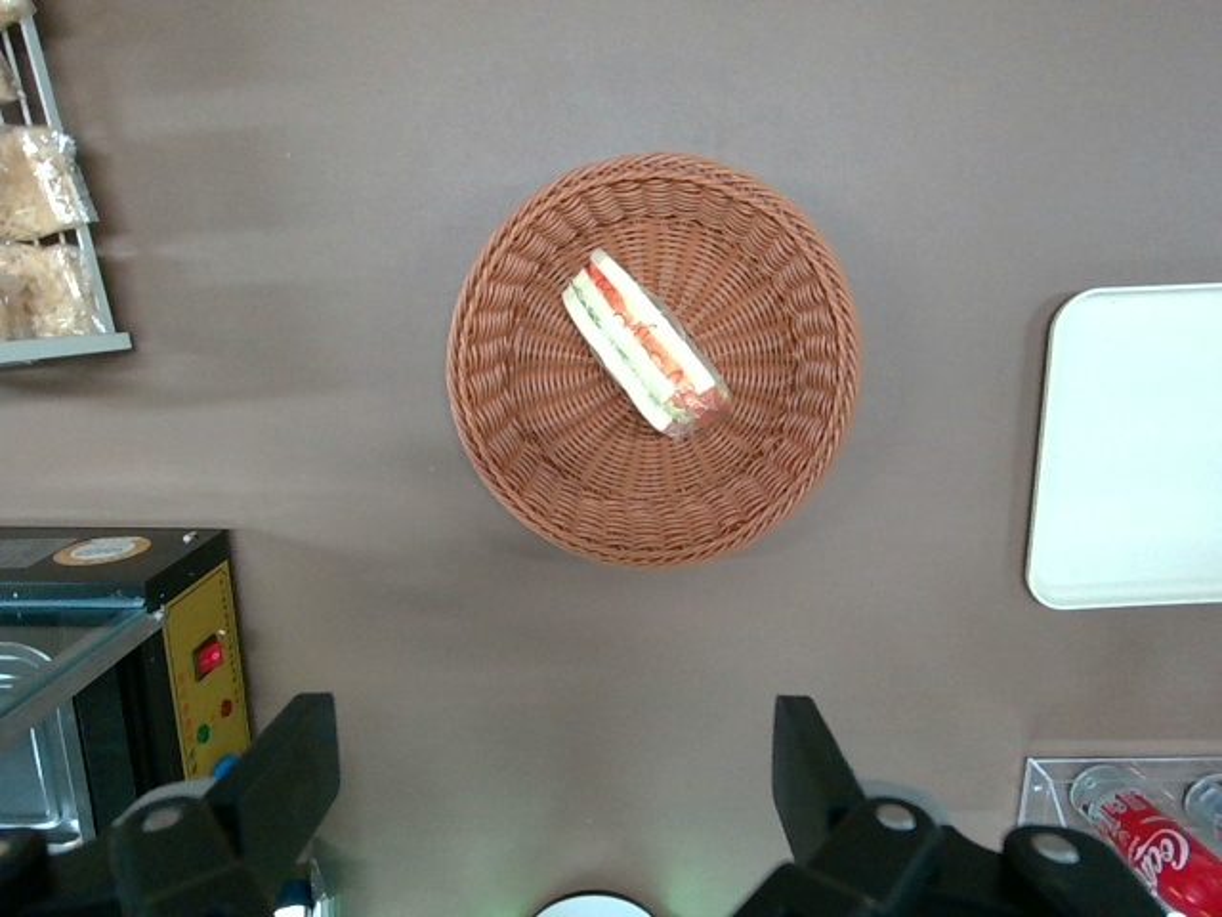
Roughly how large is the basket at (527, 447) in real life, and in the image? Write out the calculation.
Actual size ~ 29.3 cm
Edge pixels: (653, 155), (653, 566)
Size in pixels = 566 - 155 = 411 px
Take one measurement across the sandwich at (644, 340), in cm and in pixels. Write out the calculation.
Actual size ~ 5.2 cm
Edge pixels: (607, 369), (670, 320)
Size in pixels = sqrt((670 - 607)**2 + (369 - 320)**2) = 80 px
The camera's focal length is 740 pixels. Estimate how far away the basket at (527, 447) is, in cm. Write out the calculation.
Depth = focal length * actual size / size in pixels = 740 * 29.3 / 411 = 52.8 cm
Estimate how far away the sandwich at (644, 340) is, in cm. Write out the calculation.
Depth = focal length * actual size / size in pixels = 740 * 5.2 / 80 = 48.1 cm
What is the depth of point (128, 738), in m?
0.50
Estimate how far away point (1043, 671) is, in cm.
65.1
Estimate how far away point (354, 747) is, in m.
0.66
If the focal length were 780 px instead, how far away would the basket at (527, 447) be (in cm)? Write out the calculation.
Depth = focal length * actual size / size in pixels = 780 * 29.3 / 411 = 55.6 cm
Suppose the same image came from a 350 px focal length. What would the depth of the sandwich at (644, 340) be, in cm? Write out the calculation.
Depth = focal length * actual size / size in pixels = 350 * 5.2 / 80 = 22.8 cm
